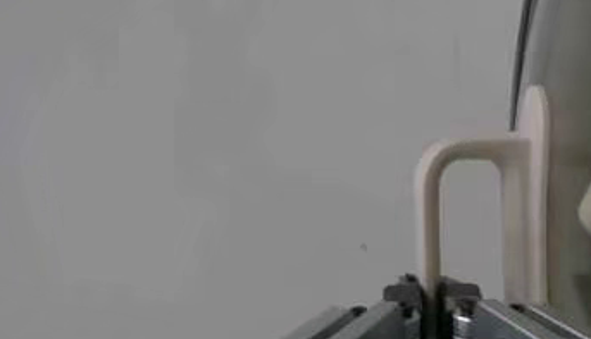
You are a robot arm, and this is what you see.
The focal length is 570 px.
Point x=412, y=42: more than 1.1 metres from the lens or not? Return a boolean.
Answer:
false
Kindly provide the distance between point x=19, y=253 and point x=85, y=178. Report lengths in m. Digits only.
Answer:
0.097
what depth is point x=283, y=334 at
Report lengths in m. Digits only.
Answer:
0.537
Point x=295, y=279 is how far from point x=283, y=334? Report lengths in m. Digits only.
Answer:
0.053
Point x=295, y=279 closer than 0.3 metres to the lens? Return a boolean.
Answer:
false
